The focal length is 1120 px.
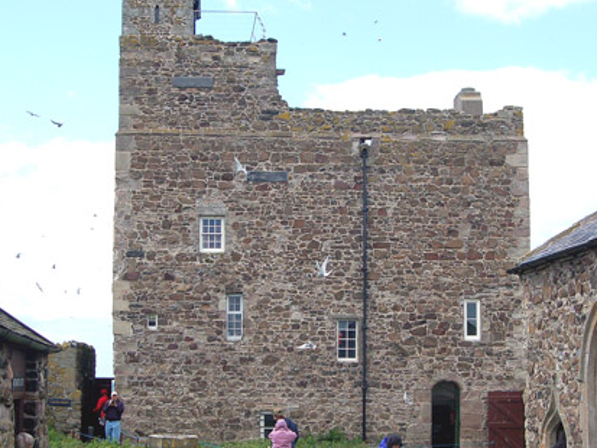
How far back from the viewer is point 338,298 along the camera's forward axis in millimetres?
27388

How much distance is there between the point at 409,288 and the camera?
90.4ft

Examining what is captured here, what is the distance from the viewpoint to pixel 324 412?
2712cm

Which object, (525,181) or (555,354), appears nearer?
(555,354)

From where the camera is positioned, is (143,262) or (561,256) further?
(143,262)

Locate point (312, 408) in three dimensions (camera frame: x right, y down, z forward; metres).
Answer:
(0.35, 4.47, 27.10)

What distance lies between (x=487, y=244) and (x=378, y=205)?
115 inches

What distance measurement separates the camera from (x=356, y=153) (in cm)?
2788

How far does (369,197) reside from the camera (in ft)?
91.3

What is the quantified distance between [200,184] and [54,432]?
684 centimetres

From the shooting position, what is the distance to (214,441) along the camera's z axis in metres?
26.7

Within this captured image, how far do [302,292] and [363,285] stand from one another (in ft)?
4.93

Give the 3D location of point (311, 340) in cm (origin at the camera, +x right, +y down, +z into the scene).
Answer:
(32, 284, 2726)

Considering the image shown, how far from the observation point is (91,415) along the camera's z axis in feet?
96.2

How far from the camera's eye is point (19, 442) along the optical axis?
13840 mm

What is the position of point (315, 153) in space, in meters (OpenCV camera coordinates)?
(0.43, -1.74, 27.81)

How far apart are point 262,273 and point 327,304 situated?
1.75 metres

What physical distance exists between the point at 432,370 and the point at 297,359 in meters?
3.36

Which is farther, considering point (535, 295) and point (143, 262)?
point (143, 262)

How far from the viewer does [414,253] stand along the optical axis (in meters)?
27.7

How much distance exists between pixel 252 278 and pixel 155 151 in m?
3.93
